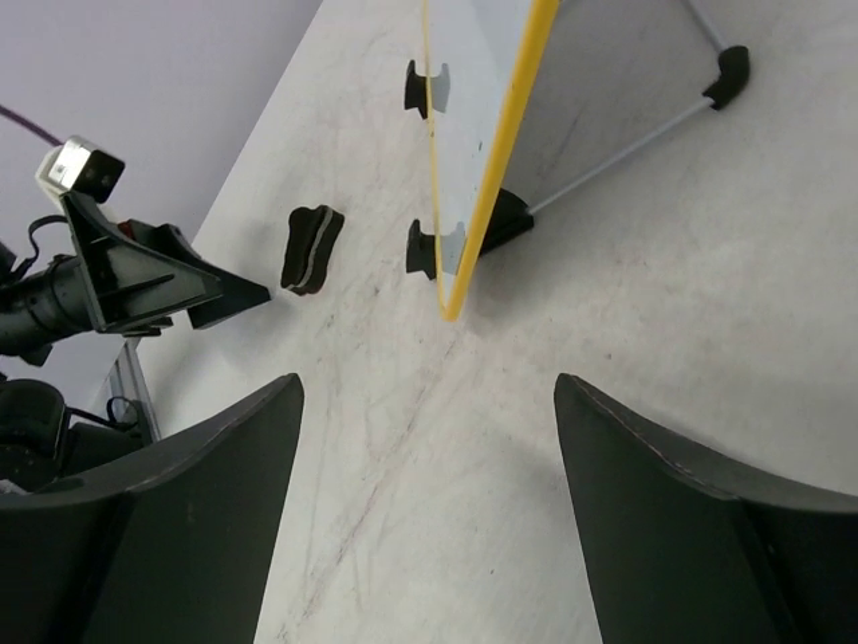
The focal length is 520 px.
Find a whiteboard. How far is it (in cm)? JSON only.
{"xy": [507, 39], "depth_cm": 14.8}
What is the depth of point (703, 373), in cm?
18.2
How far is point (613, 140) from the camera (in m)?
0.251
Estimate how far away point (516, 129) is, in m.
0.152
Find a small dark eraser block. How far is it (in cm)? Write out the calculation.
Position in the image: (314, 228)
Edges: (293, 291), (321, 206)
Span in the image = √((321 - 293)² + (291 - 206)²) = 89 px
True span ≈ 7.2 cm
Distance = focal length · true span / span in the image = 520 · 7.2 / 89 = 42.1 cm
